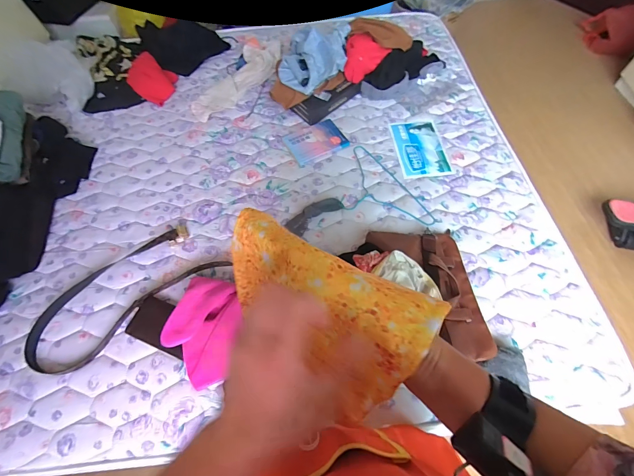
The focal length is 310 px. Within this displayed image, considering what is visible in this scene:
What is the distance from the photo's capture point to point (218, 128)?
3.849 ft

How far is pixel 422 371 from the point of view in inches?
10.96

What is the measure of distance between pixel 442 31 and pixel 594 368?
1438 mm

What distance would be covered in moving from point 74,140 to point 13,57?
39.1cm

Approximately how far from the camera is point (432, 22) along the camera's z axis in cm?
146.0

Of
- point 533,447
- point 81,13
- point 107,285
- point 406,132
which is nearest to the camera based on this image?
point 533,447

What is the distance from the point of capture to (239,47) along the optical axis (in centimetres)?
142.5

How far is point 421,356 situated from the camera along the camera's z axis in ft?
0.796

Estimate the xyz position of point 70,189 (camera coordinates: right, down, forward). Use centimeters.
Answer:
(-82.9, -16.3, 103.7)

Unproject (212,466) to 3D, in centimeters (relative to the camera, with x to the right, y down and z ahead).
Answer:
(-6.5, 14.2, 19.2)

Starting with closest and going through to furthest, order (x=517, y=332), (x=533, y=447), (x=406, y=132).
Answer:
(x=533, y=447), (x=517, y=332), (x=406, y=132)

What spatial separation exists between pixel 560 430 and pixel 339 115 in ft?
3.811

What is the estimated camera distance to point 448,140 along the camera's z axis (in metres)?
1.117

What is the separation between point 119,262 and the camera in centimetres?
91.3

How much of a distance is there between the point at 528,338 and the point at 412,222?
0.423m

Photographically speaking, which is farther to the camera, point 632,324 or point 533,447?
point 632,324

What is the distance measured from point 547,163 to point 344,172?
1.300 metres

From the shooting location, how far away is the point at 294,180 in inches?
41.12

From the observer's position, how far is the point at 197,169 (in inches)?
42.67

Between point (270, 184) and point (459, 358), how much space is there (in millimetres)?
863

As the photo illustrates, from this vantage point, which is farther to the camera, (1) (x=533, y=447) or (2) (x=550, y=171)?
(2) (x=550, y=171)

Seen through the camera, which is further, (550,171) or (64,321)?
(550,171)

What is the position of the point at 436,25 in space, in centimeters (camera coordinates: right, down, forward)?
(56.0, -99.3, 144.4)
